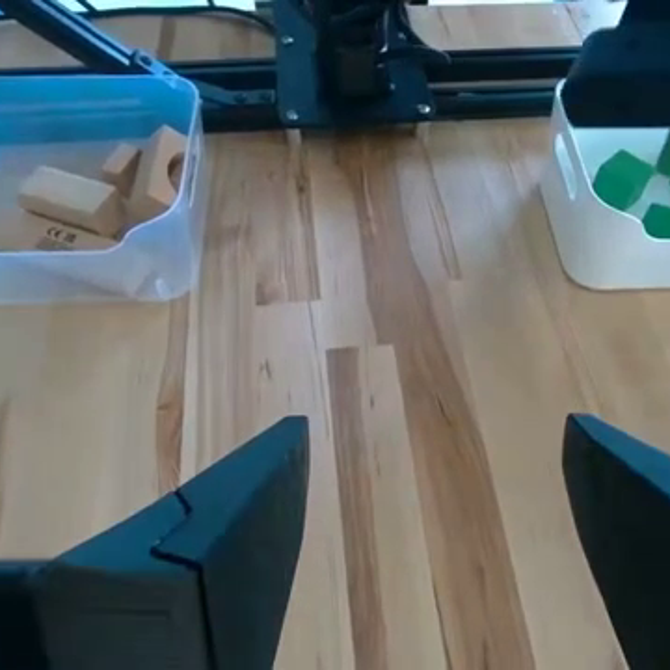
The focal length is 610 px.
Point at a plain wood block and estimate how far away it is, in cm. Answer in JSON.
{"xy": [62, 196], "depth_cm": 41.3}
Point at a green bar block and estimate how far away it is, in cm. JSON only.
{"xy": [624, 174], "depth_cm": 45.1}
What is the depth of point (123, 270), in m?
0.373
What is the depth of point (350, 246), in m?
0.440
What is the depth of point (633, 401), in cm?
38.0
